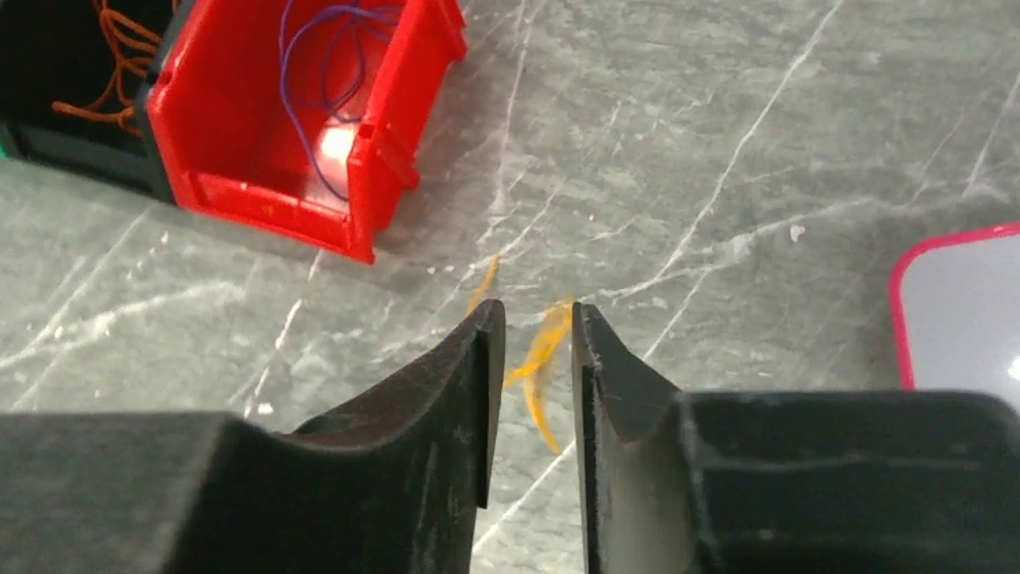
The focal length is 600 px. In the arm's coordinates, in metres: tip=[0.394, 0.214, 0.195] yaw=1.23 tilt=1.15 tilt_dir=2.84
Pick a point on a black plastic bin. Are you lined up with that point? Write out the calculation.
Black plastic bin: at (40, 54)
Going straight down, the gripper lands at: (582, 369)
Error right in the image ≈ -0.313 m
Error up in the image ≈ 0.177 m
Image right, in the arm's axes = (cos(yaw), sin(yaw)) = (cos(1.23), sin(1.23)) = (0.334, 0.942)
Image up, in the arm's axes = (-sin(yaw), cos(yaw)) = (-0.942, 0.334)
Move = error right × image right + error up × image up = -0.313 × (0.334, 0.942) + 0.177 × (-0.942, 0.334) = (-0.271, -0.236) m
Target = tip + move = (0.394, 0.214) + (-0.271, -0.236) = (0.123, -0.022) m
Distance to move = √((-0.271)² + (-0.236)²) = 0.359 m
Lined up (within 0.02 m)? 0.359 ≥ 0.02, so no
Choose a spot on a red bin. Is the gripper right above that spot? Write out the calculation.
Red bin: at (189, 97)
Going straight down, the gripper lands at: (582, 369)
Error right in the image ≈ -0.202 m
Error up in the image ≈ 0.135 m
Image right, in the arm's axes = (cos(yaw), sin(yaw)) = (cos(1.23), sin(1.23)) = (0.334, 0.942)
Image up, in the arm's axes = (-sin(yaw), cos(yaw)) = (-0.942, 0.334)
Move = error right × image right + error up × image up = -0.202 × (0.334, 0.942) + 0.135 × (-0.942, 0.334) = (-0.195, -0.145) m
Target = tip + move = (0.394, 0.214) + (-0.195, -0.145) = (0.199, 0.069) m
Distance to move = √((-0.195)² + (-0.145)²) = 0.243 m
Lined up (within 0.02 m)? 0.243 ≥ 0.02, so no
